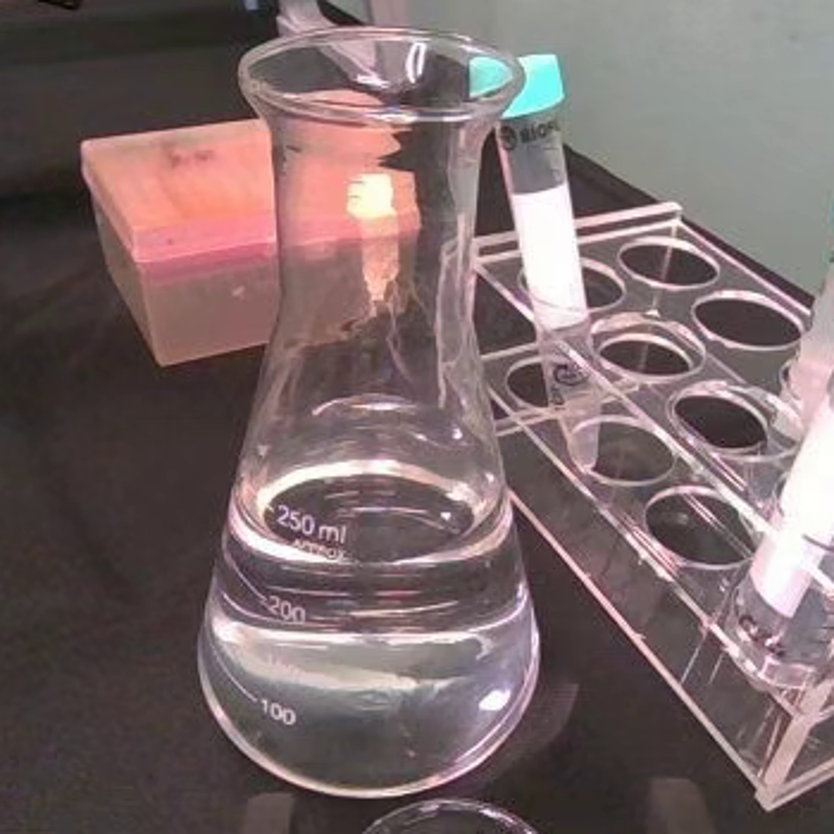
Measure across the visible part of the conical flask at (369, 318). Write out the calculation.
Physical span ≈ 15.7 cm
Edges: (369, 27), (369, 799)
Apparent span = 799 - 27 = 772 px
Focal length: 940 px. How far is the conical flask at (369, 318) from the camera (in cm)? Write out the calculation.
Depth = focal length * physical span / apparent span = 940 * 15.7 / 772 = 19.1 cm
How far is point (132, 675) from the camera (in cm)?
24.1
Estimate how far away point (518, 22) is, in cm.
94.2
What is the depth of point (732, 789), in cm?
22.7
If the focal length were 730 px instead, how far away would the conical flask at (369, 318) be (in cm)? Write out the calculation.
Depth = focal length * physical span / apparent span = 730 * 15.7 / 772 = 14.8 cm
